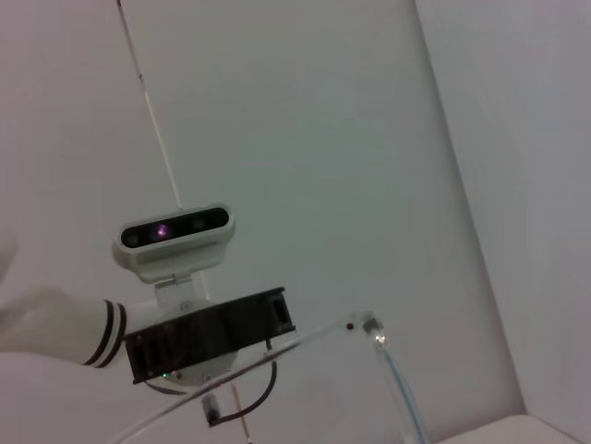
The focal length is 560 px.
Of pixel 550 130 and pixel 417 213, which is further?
pixel 417 213

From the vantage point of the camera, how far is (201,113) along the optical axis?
0.665 meters

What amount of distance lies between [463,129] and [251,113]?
0.895 feet

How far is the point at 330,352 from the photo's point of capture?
71.2cm

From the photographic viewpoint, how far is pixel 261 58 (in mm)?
683

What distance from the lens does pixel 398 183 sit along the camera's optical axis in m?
0.729

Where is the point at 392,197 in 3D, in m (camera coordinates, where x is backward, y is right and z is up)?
(-0.728, 0.119, 0.034)

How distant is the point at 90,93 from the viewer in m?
0.634

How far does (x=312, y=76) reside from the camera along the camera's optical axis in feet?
2.293

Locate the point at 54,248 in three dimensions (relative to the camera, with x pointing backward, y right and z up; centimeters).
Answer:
(-63.0, -27.6, -2.8)

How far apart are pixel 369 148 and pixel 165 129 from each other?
0.255m

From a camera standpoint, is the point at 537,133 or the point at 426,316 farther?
the point at 426,316

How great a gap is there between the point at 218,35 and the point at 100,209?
246mm

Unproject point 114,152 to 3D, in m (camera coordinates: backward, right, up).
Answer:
(-0.642, -0.213, 0.081)

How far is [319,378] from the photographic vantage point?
2.328 feet

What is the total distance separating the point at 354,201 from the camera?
0.715 metres

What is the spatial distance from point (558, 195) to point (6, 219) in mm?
581

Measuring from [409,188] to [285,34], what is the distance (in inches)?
9.82

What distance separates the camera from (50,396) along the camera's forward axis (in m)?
0.642

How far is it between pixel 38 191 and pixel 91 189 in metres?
0.055

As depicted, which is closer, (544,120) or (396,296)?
(544,120)
